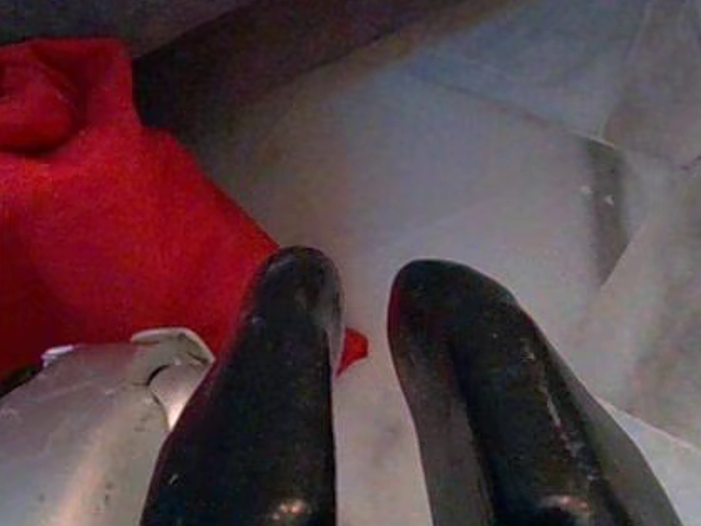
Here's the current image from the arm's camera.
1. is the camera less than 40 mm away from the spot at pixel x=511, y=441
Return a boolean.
false
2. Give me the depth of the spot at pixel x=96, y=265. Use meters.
0.224 m, roughly.
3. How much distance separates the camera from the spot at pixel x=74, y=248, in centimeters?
21.6 cm, roughly.
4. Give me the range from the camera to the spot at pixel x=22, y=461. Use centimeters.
The camera is 15.0 cm from the spot at pixel x=22, y=461.
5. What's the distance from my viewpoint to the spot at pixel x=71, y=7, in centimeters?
It's about 21.7 cm away.
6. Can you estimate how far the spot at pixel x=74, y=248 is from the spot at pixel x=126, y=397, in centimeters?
Straight line: 6.2 cm.
